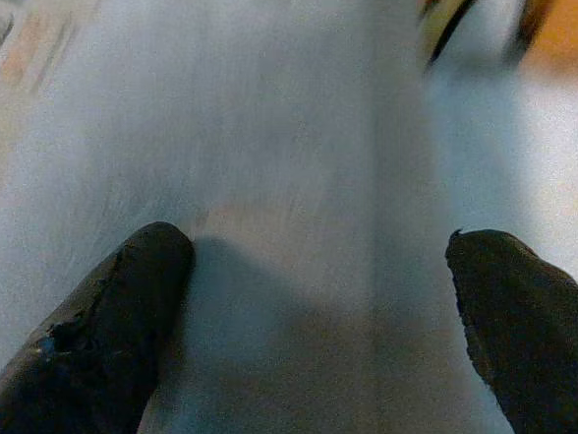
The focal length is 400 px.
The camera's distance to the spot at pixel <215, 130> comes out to 11.8 centimeters.
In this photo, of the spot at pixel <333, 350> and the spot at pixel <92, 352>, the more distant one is the spot at pixel <333, 350>.
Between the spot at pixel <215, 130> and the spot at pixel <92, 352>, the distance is 7.3 centimeters.
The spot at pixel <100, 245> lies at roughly 11.4 centimeters from the camera.
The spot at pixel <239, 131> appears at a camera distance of 11.7 centimeters.
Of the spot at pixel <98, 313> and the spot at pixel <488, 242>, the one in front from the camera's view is the spot at pixel <98, 313>.
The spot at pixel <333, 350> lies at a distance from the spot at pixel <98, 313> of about 5.3 centimeters.
